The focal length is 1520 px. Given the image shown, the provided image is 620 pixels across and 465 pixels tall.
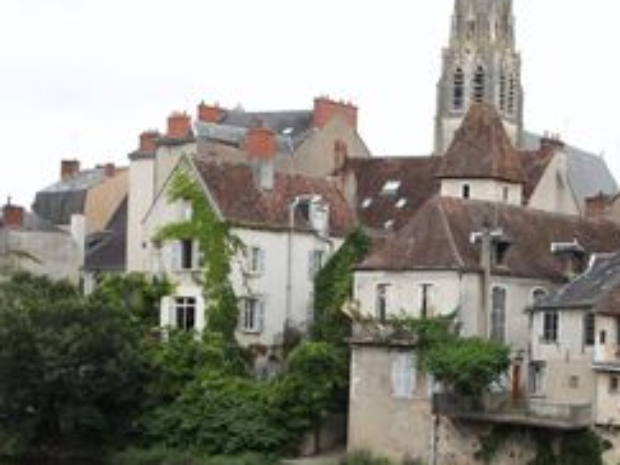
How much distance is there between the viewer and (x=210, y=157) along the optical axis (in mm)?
57223

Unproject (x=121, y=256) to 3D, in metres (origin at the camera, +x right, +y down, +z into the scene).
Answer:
(-7.76, 1.01, 63.22)

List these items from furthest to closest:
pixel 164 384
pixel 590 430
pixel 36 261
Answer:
pixel 36 261
pixel 164 384
pixel 590 430

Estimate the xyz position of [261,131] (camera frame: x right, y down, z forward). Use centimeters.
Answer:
(-182, -380, 5813)

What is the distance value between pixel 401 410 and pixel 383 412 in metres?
0.65

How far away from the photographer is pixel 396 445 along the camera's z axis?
4752 centimetres

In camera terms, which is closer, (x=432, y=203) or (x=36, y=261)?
(x=432, y=203)

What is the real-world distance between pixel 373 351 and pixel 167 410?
8685mm

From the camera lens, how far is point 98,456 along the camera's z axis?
53.9m

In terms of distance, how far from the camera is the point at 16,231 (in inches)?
2577

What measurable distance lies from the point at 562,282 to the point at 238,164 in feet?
43.7

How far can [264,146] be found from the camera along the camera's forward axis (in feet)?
190

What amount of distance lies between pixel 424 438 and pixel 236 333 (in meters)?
10.2

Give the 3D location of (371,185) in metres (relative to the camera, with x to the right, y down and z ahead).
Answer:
(2.63, -2.01, 65.39)

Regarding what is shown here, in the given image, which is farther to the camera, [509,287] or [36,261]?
[36,261]

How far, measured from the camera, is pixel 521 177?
59.0 m

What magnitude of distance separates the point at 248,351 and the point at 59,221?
23828 millimetres

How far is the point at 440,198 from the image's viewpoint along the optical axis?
170 feet

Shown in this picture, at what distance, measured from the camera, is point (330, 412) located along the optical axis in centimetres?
5112

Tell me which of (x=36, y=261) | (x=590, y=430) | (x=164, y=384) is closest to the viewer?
(x=590, y=430)

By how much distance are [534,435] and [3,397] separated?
62.7 feet

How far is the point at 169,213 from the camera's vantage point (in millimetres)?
56364
